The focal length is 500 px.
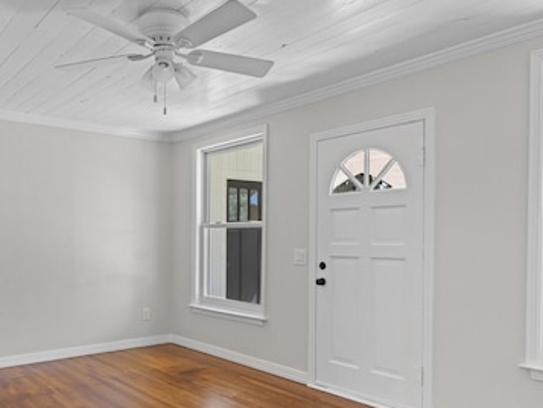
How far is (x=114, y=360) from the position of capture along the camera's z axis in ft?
15.3

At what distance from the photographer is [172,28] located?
8.81 feet

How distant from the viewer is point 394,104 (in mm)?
3703

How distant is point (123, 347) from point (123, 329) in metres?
0.19

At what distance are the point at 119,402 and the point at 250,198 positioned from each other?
2.33 metres

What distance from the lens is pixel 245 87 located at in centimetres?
397

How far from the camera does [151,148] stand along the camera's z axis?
18.3 ft

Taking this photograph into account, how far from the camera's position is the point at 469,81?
3.33 meters

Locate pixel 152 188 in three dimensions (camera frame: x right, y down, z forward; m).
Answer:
(-1.35, -0.18, 5.55)

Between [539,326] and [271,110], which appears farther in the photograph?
[271,110]

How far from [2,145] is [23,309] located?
61.1 inches

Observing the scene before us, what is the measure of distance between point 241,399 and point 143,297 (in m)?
2.15

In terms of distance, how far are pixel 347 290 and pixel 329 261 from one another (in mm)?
279

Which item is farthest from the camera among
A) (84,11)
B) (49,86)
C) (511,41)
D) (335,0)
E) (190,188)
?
(190,188)

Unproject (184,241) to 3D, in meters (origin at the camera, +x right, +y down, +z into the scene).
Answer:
(-0.98, 0.42, 5.52)

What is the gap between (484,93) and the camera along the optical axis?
326 cm

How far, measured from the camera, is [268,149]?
15.1ft

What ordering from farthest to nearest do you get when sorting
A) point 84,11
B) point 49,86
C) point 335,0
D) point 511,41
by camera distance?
point 49,86
point 511,41
point 335,0
point 84,11

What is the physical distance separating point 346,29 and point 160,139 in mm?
3129

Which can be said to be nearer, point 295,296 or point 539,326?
point 539,326

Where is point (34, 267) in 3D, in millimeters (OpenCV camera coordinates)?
(-2279, 602, 4536)

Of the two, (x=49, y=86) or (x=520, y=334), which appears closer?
(x=520, y=334)

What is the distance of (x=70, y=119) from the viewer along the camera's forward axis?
482 centimetres
